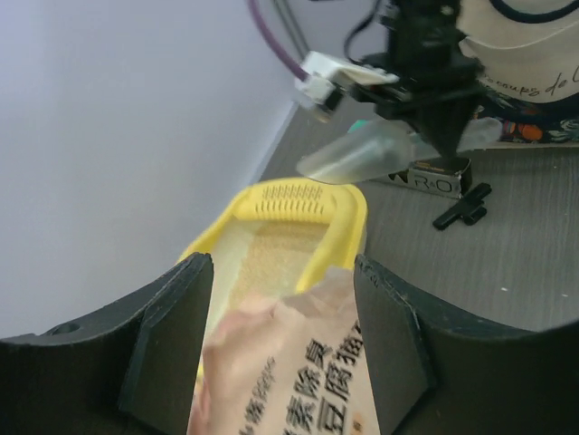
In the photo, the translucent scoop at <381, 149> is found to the right of the gripper.
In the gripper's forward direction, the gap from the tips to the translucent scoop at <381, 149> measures 19.5 centimetres.
